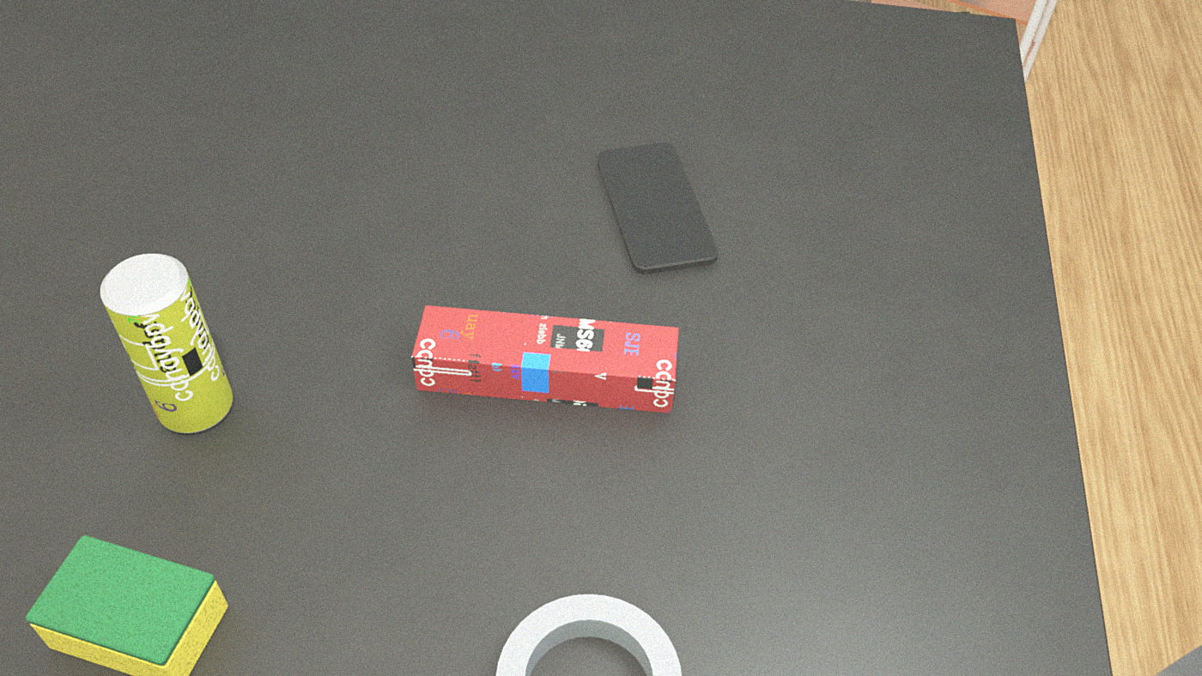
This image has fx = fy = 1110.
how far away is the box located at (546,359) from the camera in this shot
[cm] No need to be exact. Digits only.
79
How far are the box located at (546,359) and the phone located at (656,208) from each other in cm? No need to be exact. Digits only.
21
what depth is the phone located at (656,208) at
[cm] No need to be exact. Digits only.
93
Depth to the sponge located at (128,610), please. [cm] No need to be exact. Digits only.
65
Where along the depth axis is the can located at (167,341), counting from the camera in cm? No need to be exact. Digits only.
71
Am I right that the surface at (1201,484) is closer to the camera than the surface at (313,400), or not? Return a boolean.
False
